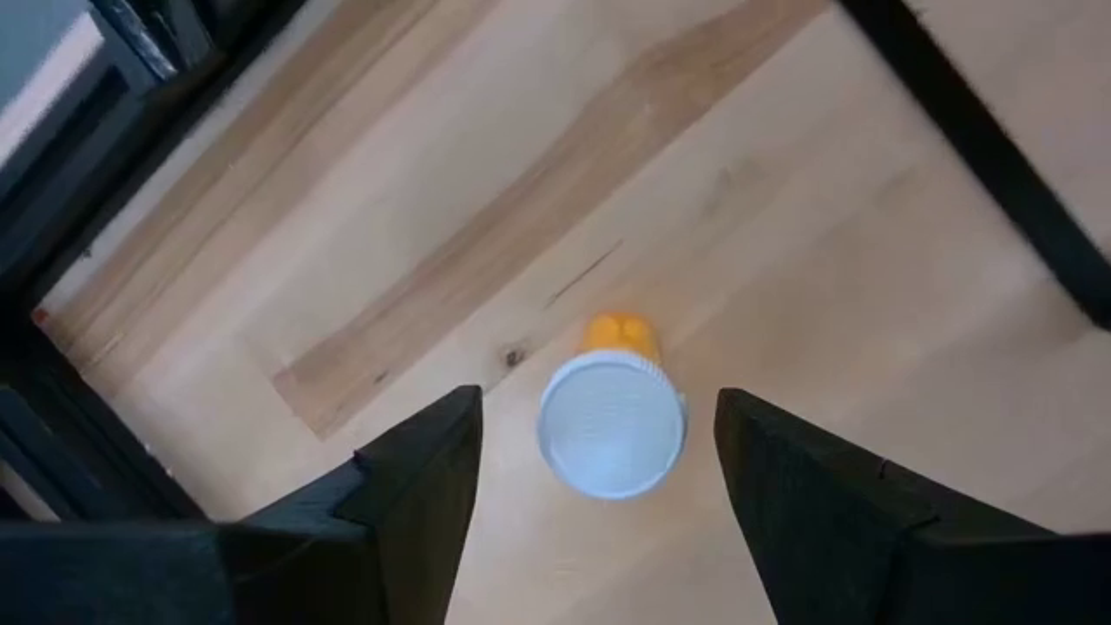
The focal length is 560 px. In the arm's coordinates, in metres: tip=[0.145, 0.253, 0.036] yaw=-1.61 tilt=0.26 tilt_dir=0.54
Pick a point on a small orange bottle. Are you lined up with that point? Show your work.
Small orange bottle: at (606, 417)
Going straight down, the gripper lands at: (611, 415)
Error right in the picture ≈ 0.000 m
Error up in the picture ≈ 0.004 m
Picture right, in the arm's axes = (cos(yaw), sin(yaw)) = (cos(-1.61), sin(-1.61)) = (-0.039, -0.999)
Picture up, in the arm's axes = (-sin(yaw), cos(yaw)) = (0.999, -0.039)
Move = error right × picture right + error up × picture up = 0.000 × (-0.039, -0.999) + 0.004 × (0.999, -0.039) = (0.004, 0.000) m
Target = tip + move = (0.145, 0.253) + (0.004, 0.000) = (0.149, 0.253) m
Length of the move = √(0.004² + 0.000²) = 0.004 m
Lined up (within 0.02 m)? 0.004 < 0.02, so yes
